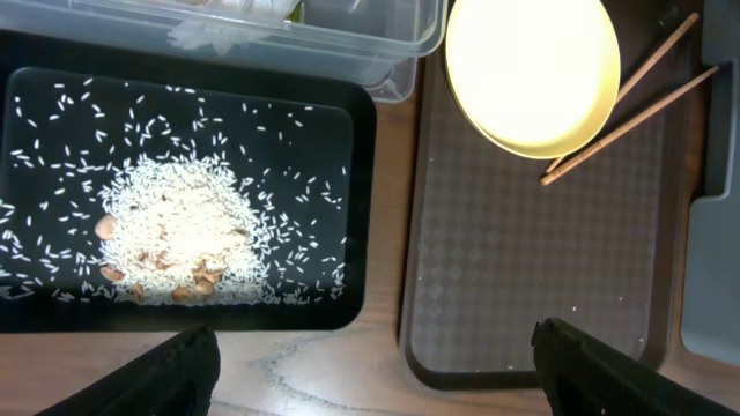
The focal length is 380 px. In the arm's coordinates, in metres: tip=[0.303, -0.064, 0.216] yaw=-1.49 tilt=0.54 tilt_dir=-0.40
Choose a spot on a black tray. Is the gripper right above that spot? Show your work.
Black tray: pixel (42, 61)
Where the gripper would land: (299, 253)
Error right in the image: about -0.179 m
Error up in the image: about 0.138 m
Image right, in the arm's axes = (cos(yaw), sin(yaw)) = (cos(-1.49), sin(-1.49)) = (0.081, -0.997)
Image up, in the arm's axes = (-sin(yaw), cos(yaw)) = (0.997, 0.081)
Move = error right * image right + error up * image up = -0.179 * (0.081, -0.997) + 0.138 * (0.997, 0.081) = (0.123, 0.190) m
New position = tip + move = (0.303, -0.064) + (0.123, 0.190) = (0.426, 0.126) m
Length of the move = sqrt(0.123^2 + 0.190^2) = 0.226 m
Lined up (within 0.02 m)? 0.226 >= 0.02, so no
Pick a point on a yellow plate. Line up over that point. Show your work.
Yellow plate: pixel (533, 47)
Where the gripper would land: (299, 253)
Error right in the image: about 0.221 m
Error up in the image: about 0.196 m
Image right, in the arm's axes = (cos(yaw), sin(yaw)) = (cos(-1.49), sin(-1.49)) = (0.081, -0.997)
Image up, in the arm's axes = (-sin(yaw), cos(yaw)) = (0.997, 0.081)
Move = error right * image right + error up * image up = 0.221 * (0.081, -0.997) + 0.196 * (0.997, 0.081) = (0.213, -0.204) m
New position = tip + move = (0.303, -0.064) + (0.213, -0.204) = (0.516, -0.268) m
Length of the move = sqrt(0.213^2 + (-0.204)^2) = 0.295 m
Lined up before the move (within 0.02 m)? 0.295 >= 0.02, so no
